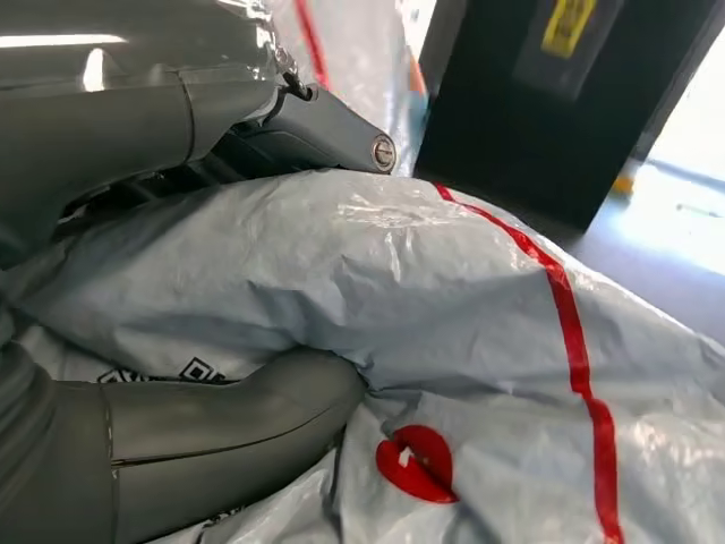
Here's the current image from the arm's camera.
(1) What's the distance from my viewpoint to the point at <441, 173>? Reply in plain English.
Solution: Maybe 43.3cm.
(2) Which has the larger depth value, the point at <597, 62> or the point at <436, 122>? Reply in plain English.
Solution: The point at <436, 122>, by depth.
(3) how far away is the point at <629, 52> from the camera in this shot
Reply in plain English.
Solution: Close to 33.9cm.
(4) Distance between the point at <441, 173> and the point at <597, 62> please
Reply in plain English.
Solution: It comes to 14.4cm.
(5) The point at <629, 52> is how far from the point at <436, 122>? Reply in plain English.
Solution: I get 14.6cm.
